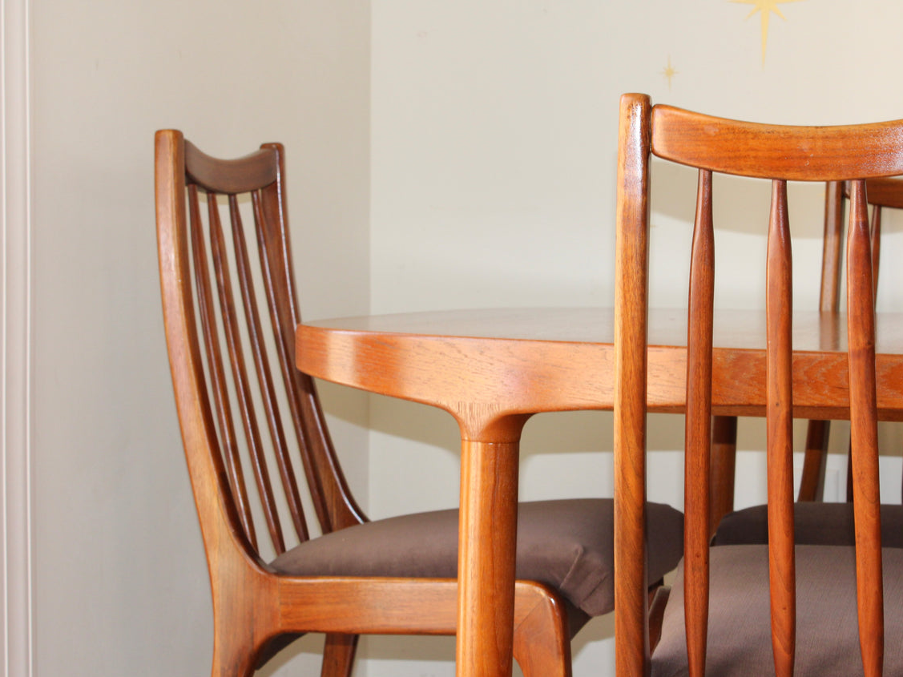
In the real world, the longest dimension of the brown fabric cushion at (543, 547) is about 0.46 m.
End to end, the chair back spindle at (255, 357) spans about 0.50 m.
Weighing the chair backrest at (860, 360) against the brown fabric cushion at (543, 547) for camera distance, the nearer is the chair backrest.
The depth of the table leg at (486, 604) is 1.65 m.
